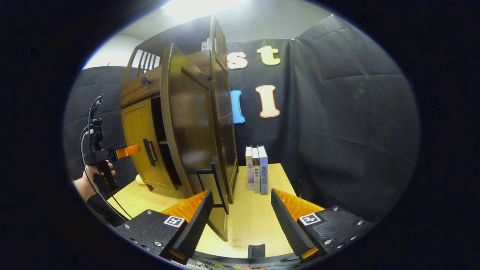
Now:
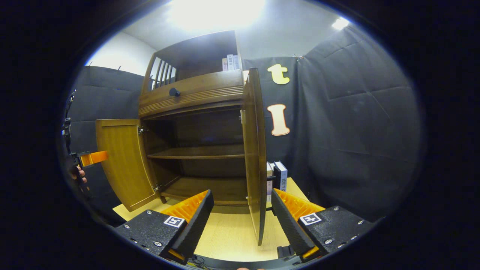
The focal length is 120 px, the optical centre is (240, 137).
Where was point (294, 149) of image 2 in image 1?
[284, 132]
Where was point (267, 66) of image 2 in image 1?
[256, 48]
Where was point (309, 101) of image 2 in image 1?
[300, 83]
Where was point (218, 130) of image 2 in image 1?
hidden
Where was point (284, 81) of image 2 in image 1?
[275, 62]
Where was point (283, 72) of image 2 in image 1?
[274, 54]
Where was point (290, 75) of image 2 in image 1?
[281, 56]
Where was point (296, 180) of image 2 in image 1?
[285, 167]
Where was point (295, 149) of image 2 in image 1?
[285, 133]
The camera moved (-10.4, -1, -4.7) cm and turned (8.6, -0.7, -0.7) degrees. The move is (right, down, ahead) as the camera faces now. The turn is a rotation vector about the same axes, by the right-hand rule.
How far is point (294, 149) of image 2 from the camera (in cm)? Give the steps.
In image 1: (284, 132)
Lens distortion: small
Corrected for the turn = (284, 132) rotated by (-8.6, 0.7, 0.7) degrees = (286, 151)
Disparity in x = 286 - 294 = -8 px, too small to triangulate
Depth by eye ≈ 100.9 cm
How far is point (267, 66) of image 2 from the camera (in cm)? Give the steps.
In image 1: (256, 48)
Lens distortion: too large to triangulate
Depth by eye ≈ 95.0 cm
